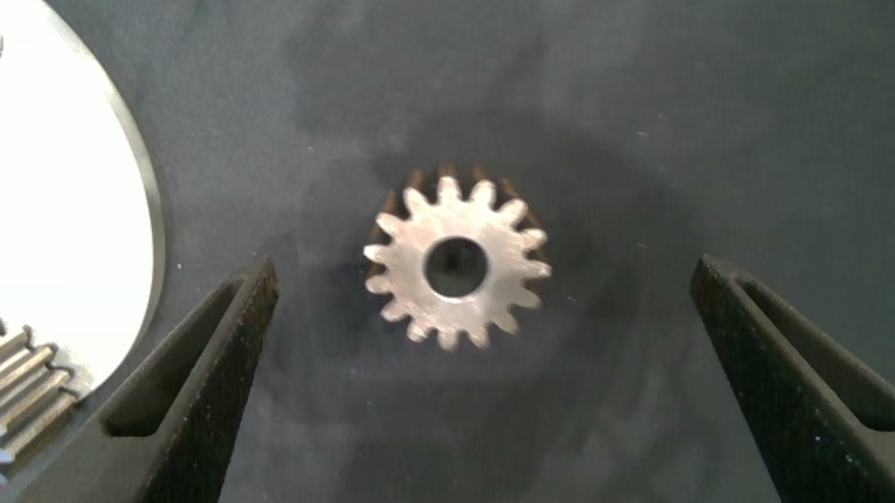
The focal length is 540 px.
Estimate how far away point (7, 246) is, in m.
0.14
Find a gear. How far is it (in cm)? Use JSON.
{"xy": [454, 228], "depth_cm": 12.1}
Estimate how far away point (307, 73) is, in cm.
12.9
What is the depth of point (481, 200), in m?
0.12
